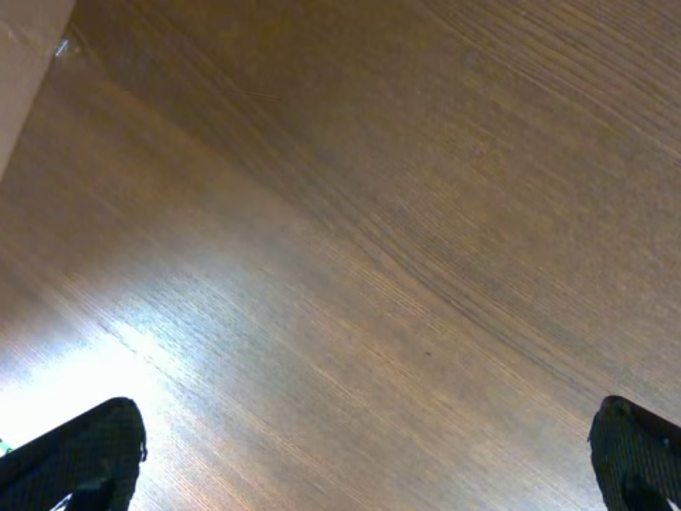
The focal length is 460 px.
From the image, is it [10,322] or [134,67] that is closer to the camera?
[134,67]

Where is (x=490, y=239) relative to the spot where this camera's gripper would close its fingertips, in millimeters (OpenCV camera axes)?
(103, -46, 234)

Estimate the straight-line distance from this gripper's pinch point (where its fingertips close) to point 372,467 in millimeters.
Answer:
317

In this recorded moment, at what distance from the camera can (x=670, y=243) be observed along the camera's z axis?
292 mm

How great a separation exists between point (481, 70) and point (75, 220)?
38.2 cm

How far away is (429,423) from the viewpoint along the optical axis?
0.358m

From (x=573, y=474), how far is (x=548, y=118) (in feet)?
0.851

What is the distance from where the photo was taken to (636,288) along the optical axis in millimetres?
301

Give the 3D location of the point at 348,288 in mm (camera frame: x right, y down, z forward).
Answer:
(7, 27, 368)

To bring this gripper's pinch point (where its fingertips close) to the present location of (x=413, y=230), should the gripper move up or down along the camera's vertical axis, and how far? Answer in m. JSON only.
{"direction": "up", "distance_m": 0.053}

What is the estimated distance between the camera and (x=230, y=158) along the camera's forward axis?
389 mm

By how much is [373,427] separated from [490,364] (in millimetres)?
109

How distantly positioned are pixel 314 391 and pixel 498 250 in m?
0.189

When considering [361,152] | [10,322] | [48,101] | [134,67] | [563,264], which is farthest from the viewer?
[10,322]

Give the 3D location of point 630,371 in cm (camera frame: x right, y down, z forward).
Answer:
(20.4, 8.1, 30.7)

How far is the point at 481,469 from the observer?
0.348 m

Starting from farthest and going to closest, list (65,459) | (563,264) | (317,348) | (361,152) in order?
(317,348) > (361,152) > (563,264) > (65,459)

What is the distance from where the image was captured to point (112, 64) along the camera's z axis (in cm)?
41.6

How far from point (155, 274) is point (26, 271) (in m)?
0.151

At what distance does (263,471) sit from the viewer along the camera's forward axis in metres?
0.412

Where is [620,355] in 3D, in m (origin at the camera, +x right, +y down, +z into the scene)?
(0.197, 0.070, 0.308)

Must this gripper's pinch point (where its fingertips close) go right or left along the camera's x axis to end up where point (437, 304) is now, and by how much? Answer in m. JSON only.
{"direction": "right", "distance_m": 0.068}

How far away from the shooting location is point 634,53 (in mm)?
289

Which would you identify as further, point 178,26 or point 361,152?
point 178,26

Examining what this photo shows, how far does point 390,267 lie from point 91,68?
32.1 cm

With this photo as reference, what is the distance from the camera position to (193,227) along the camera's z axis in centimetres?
40.7

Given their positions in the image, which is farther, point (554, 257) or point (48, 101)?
point (48, 101)
